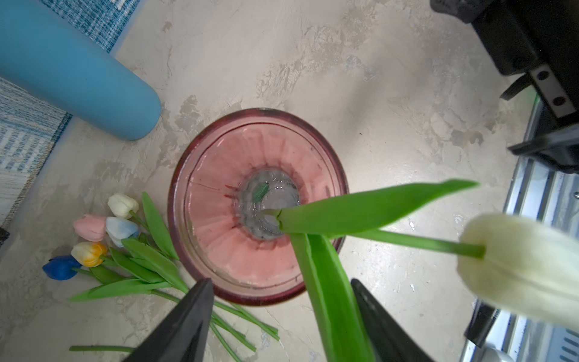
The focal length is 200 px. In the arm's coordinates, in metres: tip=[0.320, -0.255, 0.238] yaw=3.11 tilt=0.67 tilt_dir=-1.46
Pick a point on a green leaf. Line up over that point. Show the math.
Green leaf: pixel (332, 313)
Spot straight below the gripper: (279, 283)
Error right in the image ~ 0.023 m
Error up in the image ~ -0.001 m
Image right, in the arm's axes = (cos(yaw), sin(yaw)) = (cos(3.11), sin(3.11)) = (-1.000, 0.032)
Image up, in the arm's axes = (-sin(yaw), cos(yaw)) = (-0.032, -1.000)
Move = error right * image right + error up * image up = 0.023 * (-1.000, 0.032) + (-0.001) * (-0.032, -1.000) = (-0.023, 0.002) m
Goal = tip + move = (0.320, -0.255) + (-0.023, 0.002) = (0.297, -0.253) m
Length of the move = sqrt((-0.023)**2 + 0.002**2) = 0.023 m
Already lined up (within 0.02 m)? 0.023 >= 0.02, so no
